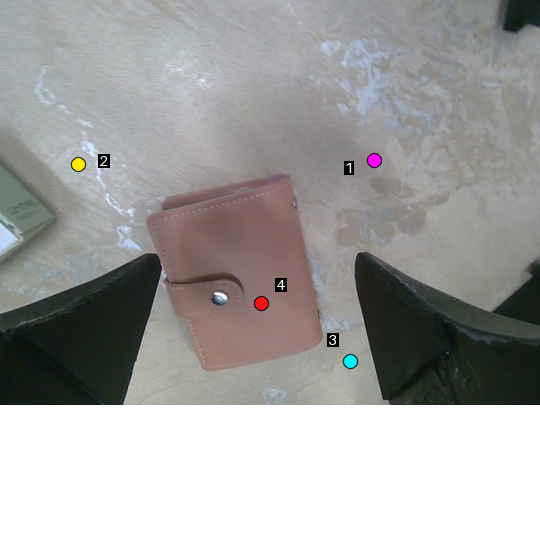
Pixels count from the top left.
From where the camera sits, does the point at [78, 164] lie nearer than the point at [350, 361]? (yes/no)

Yes

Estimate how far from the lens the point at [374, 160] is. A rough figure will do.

19 cm

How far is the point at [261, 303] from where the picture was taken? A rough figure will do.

18 cm

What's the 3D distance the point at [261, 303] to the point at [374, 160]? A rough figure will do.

10 cm

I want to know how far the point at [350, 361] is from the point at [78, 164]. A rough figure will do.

21 cm

